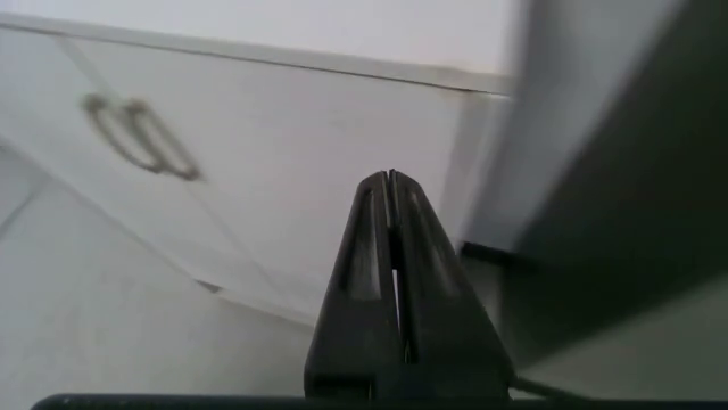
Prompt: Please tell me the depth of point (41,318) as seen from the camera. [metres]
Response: 0.982 metres

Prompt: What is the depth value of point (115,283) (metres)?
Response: 1.010 metres

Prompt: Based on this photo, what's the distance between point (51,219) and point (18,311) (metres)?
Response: 0.285 metres

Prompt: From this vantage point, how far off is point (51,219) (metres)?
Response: 1.149 metres

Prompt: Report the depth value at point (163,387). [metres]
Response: 0.892 metres

